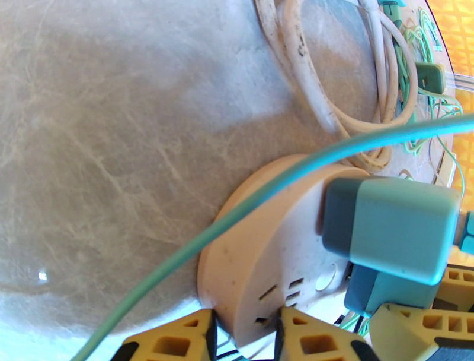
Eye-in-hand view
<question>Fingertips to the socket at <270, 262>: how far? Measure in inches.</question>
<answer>Estimated at 1.2 inches.</answer>
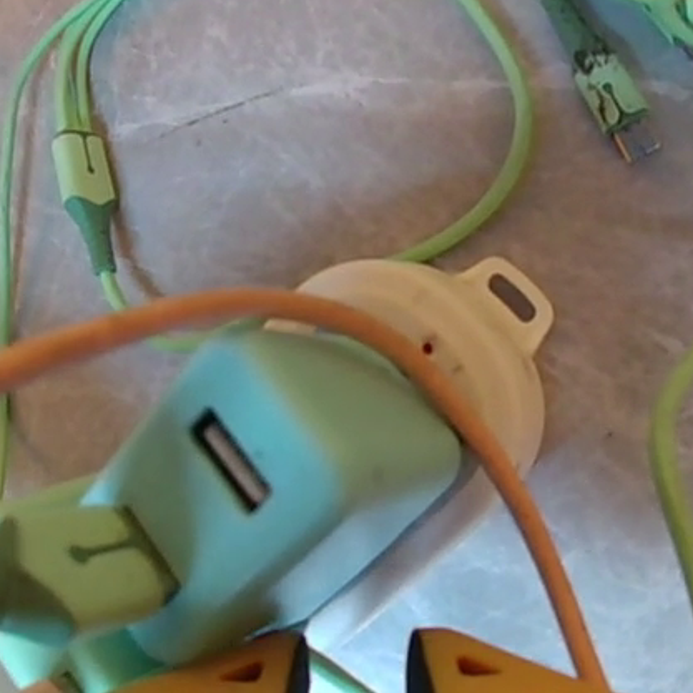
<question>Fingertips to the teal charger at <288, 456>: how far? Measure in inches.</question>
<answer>Estimated at 1.5 inches.</answer>
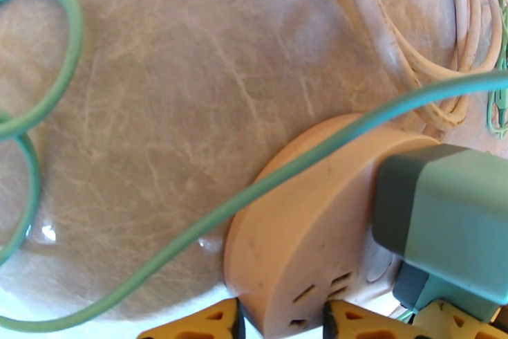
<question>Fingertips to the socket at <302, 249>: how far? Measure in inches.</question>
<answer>Estimated at 1.2 inches.</answer>
